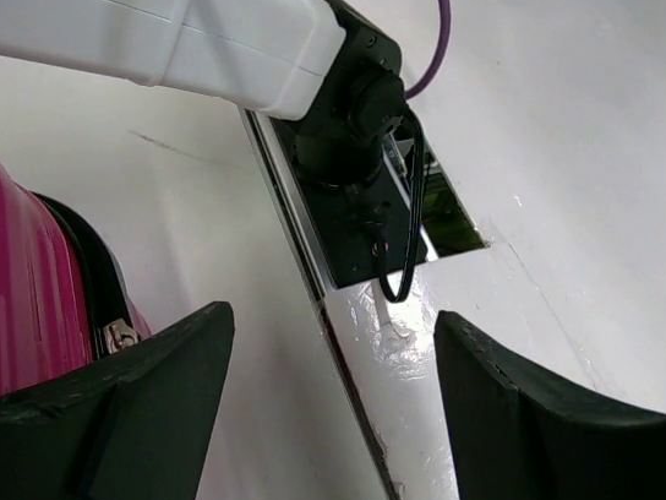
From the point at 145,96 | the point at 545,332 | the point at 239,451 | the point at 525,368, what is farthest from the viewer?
the point at 145,96

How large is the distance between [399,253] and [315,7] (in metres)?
0.176

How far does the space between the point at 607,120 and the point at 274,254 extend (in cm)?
32.3

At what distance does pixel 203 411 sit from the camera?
0.127 meters

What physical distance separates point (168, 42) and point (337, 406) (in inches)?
8.48

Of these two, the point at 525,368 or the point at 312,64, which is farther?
the point at 312,64

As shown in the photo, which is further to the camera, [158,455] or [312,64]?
[312,64]

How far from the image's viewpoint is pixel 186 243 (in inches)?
13.29

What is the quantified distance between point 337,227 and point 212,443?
0.160m

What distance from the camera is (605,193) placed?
1.261 ft

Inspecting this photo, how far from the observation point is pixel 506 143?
401 millimetres

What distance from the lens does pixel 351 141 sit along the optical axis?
0.302m

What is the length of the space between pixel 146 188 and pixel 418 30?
292 mm

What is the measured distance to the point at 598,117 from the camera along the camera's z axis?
1.396ft

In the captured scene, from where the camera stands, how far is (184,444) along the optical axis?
0.366ft

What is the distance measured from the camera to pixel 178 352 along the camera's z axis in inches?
4.25

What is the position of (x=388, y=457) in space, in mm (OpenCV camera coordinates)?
(33, 121, 275)

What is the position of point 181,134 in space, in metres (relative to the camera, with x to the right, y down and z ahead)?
(-0.119, -0.091, 0.384)

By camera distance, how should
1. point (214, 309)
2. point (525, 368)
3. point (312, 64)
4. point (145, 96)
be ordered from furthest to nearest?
point (145, 96), point (312, 64), point (214, 309), point (525, 368)

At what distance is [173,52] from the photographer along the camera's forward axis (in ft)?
0.540

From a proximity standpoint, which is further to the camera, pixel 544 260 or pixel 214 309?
pixel 544 260

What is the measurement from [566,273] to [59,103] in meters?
0.413

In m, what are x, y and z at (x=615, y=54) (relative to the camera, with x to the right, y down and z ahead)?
(0.280, -0.194, 0.470)
